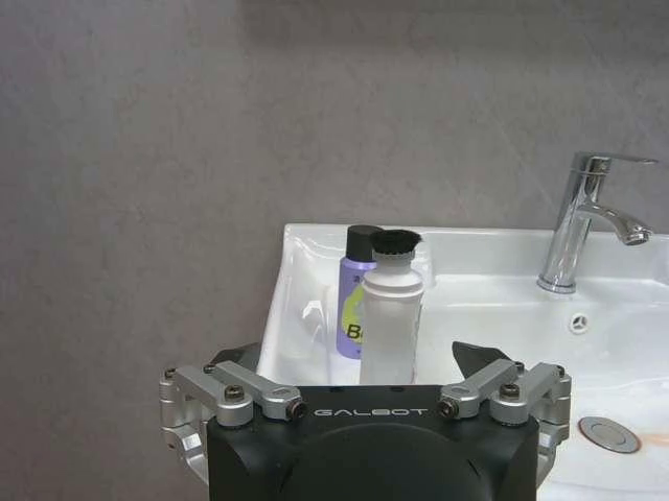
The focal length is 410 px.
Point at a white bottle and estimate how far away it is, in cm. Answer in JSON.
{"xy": [393, 287], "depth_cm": 24.4}
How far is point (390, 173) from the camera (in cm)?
58.9
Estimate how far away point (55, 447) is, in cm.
72.1
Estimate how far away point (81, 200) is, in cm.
58.5
